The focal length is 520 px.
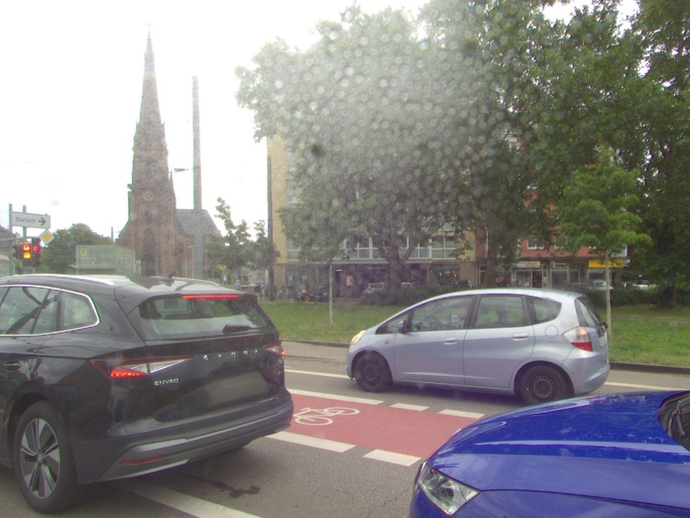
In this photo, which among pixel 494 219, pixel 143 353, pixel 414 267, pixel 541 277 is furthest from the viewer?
pixel 541 277

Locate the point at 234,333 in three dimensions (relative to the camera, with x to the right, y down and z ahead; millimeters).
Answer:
(-833, 546, 4016)

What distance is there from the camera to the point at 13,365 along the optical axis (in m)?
3.99

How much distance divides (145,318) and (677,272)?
25.8 m

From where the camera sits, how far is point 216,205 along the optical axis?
28.8 m

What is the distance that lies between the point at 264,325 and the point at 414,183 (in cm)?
2523

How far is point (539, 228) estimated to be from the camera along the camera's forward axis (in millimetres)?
29837

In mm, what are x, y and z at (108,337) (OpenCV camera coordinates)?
(-1546, 496, 3522)

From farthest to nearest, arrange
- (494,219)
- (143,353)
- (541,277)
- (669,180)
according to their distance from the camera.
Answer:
(541,277)
(494,219)
(669,180)
(143,353)

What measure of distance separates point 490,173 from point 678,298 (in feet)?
40.8

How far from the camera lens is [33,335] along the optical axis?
3.94 metres

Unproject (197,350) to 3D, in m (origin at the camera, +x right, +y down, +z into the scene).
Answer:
(-1.02, 0.61, 3.68)

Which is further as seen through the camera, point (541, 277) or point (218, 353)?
point (541, 277)

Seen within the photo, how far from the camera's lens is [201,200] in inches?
928

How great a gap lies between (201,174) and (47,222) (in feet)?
20.3

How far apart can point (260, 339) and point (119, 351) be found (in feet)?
3.70

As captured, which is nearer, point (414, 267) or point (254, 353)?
point (254, 353)

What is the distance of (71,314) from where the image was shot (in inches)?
155

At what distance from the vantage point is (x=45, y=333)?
12.6 ft

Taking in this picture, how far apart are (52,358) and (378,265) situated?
157 feet

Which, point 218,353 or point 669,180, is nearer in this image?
point 218,353

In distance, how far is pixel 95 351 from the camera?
3423 millimetres

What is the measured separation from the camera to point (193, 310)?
436cm
